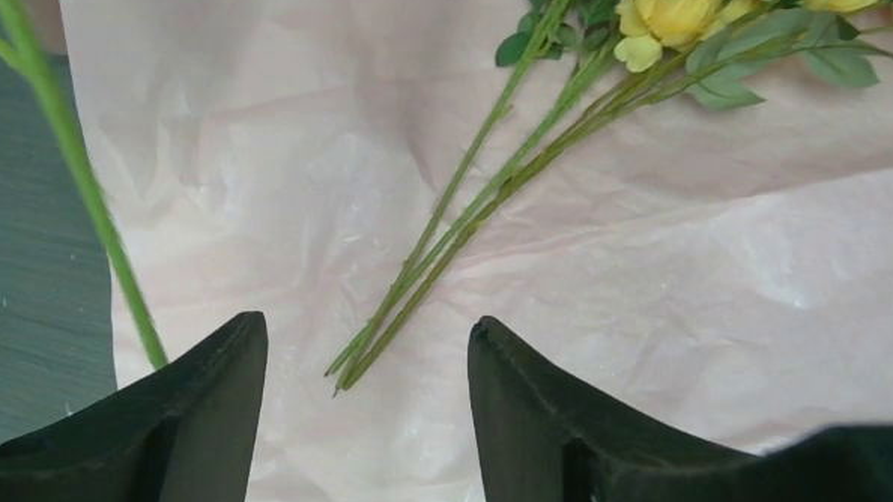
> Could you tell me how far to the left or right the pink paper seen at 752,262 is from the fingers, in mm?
It's 223 mm right.
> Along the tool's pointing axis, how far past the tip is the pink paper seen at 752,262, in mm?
154 mm more.
